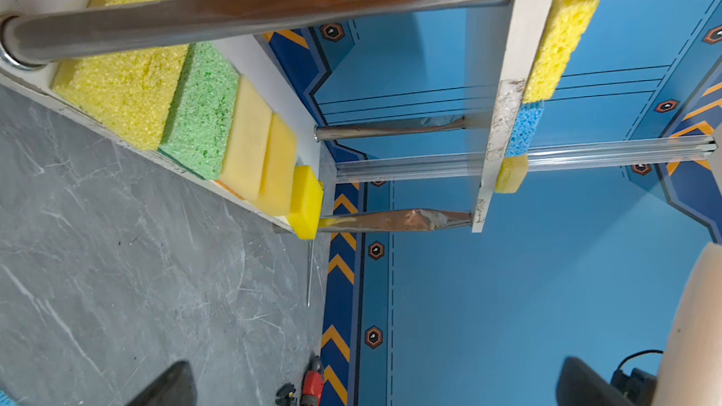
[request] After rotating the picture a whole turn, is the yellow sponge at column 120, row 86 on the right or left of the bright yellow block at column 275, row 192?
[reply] left
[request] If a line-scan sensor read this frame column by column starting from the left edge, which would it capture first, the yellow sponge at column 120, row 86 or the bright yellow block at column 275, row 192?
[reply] the yellow sponge
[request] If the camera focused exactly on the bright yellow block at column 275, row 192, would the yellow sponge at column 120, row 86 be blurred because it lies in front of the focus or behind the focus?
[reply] in front of the focus
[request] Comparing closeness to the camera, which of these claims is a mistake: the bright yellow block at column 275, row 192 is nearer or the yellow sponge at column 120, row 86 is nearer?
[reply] the bright yellow block is nearer
